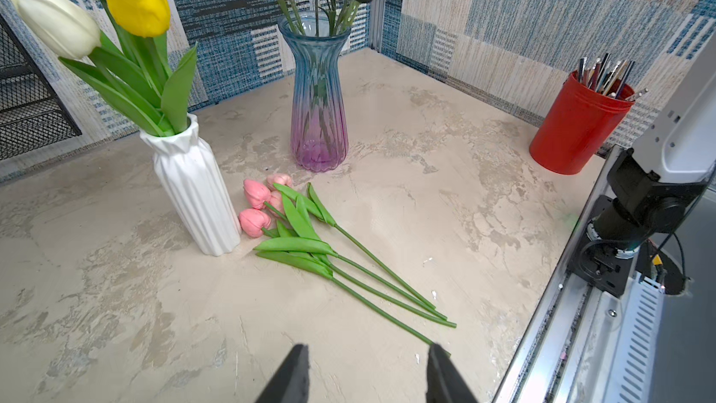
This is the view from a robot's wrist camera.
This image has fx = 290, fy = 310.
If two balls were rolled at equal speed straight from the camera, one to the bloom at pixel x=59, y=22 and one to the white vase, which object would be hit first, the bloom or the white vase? the bloom
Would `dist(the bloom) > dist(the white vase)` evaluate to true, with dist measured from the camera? no
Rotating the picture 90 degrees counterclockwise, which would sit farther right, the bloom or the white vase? the white vase
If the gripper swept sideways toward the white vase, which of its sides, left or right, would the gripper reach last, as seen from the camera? left
